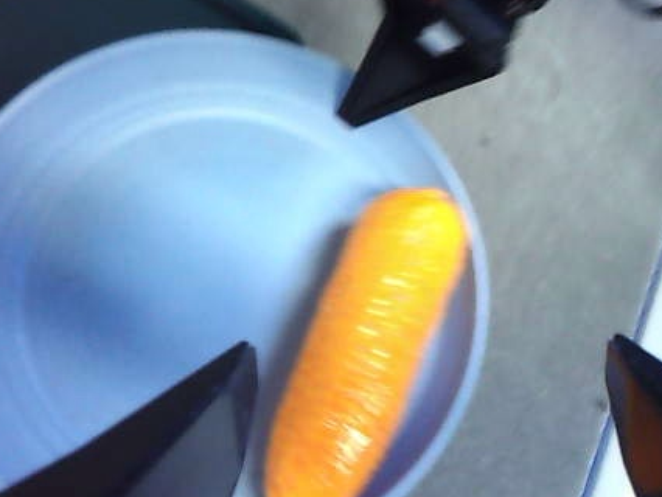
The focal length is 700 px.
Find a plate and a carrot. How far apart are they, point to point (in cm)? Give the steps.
Plate: pixel (148, 215), depth ≈ 29.5 cm
Carrot: pixel (393, 280), depth ≈ 28.4 cm
Gap in the image plane ≈ 10.6 cm
Depth gap = 29.5 − 28.4 = 1.1 cm
Distance = √(gap in the image plane² + depth gap²) = √(10.6² + 1.1²) = 10.7 cm
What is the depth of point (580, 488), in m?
0.362
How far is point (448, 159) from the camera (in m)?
0.422
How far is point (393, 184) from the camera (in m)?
0.354
